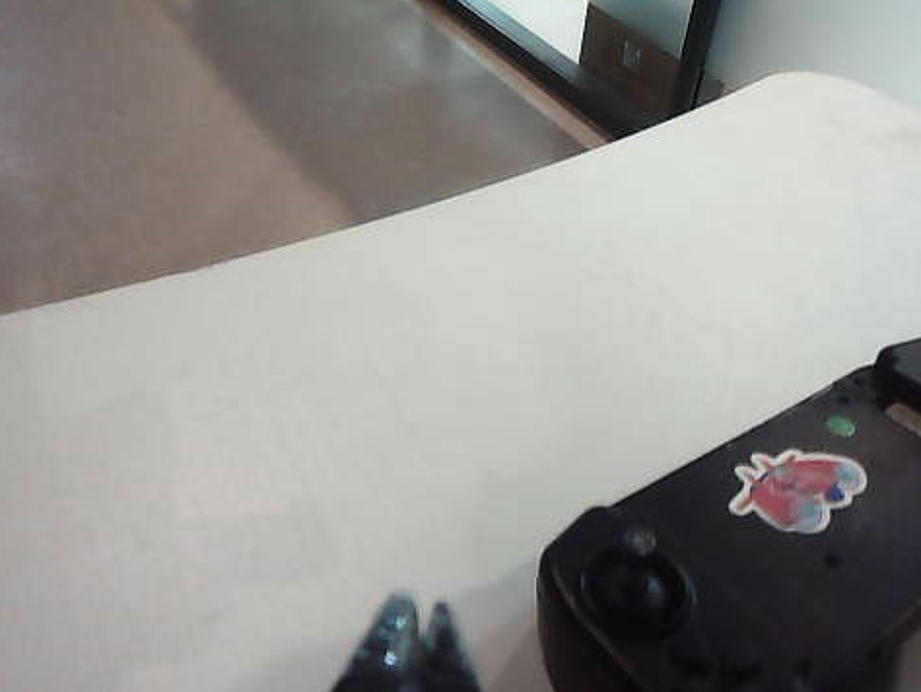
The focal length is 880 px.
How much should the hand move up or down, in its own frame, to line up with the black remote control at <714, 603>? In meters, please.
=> 0.116 meters down
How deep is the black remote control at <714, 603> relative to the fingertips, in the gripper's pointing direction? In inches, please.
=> roughly 4.2 inches
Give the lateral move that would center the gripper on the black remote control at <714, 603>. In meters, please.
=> 0.066 meters to the right
